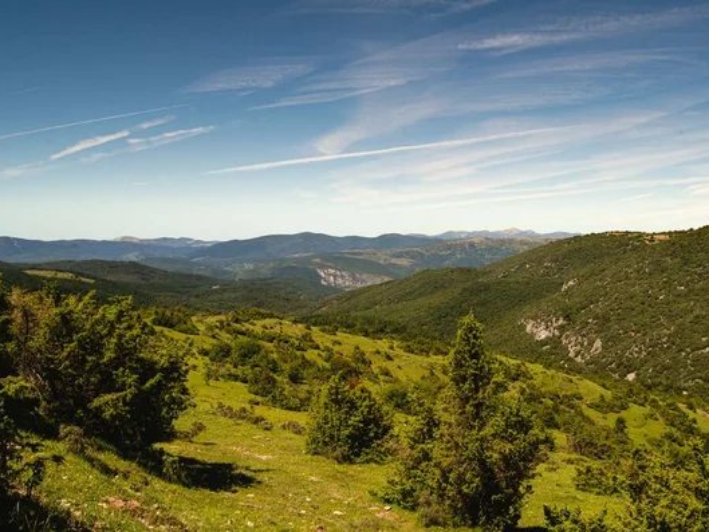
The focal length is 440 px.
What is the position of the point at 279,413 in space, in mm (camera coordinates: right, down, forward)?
(-8002, 15872, 47777)

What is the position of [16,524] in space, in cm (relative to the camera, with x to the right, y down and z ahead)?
(-776, 596, 1040)

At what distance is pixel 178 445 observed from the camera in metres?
30.1

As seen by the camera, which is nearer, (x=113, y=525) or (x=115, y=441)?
(x=113, y=525)

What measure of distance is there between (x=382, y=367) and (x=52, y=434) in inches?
2481

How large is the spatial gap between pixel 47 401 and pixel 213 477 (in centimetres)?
911

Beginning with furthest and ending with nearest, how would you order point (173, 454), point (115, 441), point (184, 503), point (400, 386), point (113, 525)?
point (400, 386)
point (173, 454)
point (115, 441)
point (184, 503)
point (113, 525)

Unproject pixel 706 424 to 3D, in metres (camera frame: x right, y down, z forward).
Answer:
(55.93, 25.14, 68.75)

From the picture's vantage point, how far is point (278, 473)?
1089 inches

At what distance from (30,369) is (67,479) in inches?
258

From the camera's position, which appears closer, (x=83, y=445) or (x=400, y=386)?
(x=83, y=445)

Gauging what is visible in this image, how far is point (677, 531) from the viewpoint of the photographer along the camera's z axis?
13.3m

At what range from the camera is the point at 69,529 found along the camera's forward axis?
11.1 meters

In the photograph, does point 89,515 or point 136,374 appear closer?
point 89,515

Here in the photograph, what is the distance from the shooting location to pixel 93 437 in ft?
64.0

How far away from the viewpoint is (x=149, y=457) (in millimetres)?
21384

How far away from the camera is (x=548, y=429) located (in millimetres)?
57347

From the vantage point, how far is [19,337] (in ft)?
62.5

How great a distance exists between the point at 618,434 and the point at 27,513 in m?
68.5

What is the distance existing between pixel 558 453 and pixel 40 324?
48.3 m

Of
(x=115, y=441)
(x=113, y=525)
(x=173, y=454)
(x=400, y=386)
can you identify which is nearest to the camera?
(x=113, y=525)

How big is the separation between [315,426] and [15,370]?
2090 centimetres

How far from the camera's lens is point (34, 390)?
1886 cm
